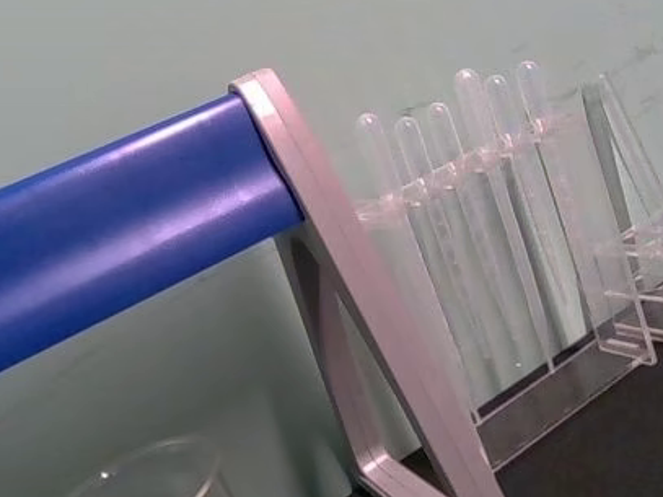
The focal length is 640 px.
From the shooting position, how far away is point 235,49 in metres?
0.37

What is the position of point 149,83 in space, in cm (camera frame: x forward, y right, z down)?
(36.8, -10.5, -9.5)

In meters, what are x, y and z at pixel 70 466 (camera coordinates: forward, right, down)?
(0.385, -0.159, 0.133)

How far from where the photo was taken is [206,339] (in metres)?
0.40

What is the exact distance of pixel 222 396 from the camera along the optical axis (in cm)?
41.2

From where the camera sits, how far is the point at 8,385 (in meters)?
0.36

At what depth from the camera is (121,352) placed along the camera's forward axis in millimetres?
383

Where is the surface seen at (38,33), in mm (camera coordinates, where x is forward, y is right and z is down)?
(331, -154, -113)

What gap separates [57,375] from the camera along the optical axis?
372 mm

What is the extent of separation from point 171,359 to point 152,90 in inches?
6.38

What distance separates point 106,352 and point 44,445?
0.218 ft

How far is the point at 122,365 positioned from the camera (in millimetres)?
384

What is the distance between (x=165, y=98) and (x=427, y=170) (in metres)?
0.17

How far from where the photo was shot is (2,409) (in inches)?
14.28

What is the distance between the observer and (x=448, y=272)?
18.06 inches
